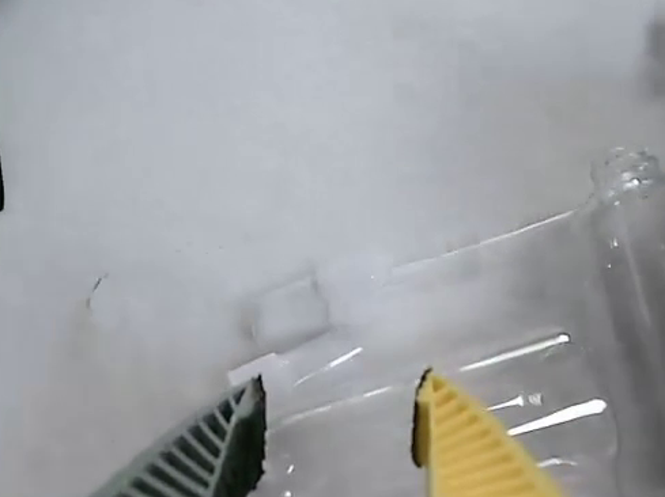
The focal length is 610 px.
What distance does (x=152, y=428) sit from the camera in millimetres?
199

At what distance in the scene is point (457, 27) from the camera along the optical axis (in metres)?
0.289

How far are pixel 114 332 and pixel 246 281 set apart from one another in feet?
0.169

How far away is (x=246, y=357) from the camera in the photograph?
20.9cm

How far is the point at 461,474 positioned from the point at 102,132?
0.235m

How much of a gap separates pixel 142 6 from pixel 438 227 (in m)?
0.206

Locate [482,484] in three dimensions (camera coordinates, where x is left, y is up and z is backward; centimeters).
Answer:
(-2.4, -3.7, -9.7)

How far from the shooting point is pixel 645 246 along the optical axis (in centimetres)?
21.6

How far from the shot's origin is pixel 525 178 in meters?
0.238

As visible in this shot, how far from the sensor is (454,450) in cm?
10.6

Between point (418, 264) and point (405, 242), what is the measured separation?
0.011 metres

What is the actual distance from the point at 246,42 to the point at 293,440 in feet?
0.641

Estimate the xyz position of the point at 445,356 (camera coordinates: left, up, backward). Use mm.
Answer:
(-37, -36, -202)

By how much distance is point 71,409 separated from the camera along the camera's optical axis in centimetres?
20.6

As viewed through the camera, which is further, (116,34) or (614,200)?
(116,34)

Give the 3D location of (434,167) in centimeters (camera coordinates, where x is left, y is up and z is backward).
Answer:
(-4.0, 3.2, -24.6)

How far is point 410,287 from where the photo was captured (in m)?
0.218

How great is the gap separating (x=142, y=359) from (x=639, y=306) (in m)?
0.169

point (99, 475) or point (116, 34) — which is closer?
point (99, 475)

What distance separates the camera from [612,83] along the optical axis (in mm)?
260
